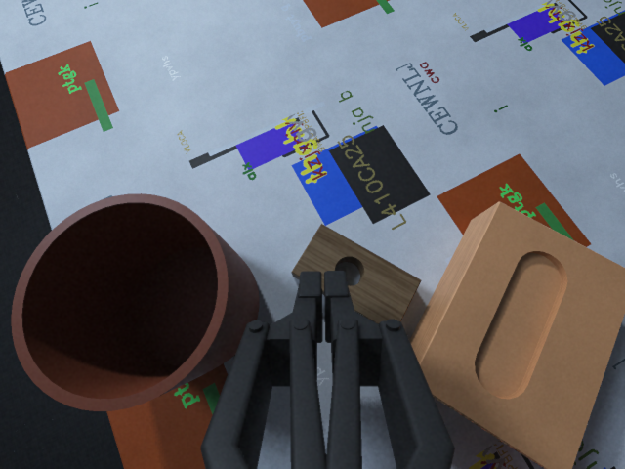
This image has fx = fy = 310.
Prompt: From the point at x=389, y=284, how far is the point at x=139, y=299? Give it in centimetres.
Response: 14

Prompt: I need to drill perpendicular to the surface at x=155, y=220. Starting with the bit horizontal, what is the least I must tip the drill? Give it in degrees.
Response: 0

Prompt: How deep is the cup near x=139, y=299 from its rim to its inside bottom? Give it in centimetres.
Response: 7

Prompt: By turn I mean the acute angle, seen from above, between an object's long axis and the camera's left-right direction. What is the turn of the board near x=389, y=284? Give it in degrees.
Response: 31

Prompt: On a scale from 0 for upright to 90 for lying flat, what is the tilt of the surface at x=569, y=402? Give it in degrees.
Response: 90

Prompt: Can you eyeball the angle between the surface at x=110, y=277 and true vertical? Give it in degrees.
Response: 1

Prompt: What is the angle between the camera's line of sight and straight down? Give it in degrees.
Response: 16

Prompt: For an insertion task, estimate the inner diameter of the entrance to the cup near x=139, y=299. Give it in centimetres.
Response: 7

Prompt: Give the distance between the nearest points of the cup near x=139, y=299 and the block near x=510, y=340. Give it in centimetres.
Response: 8

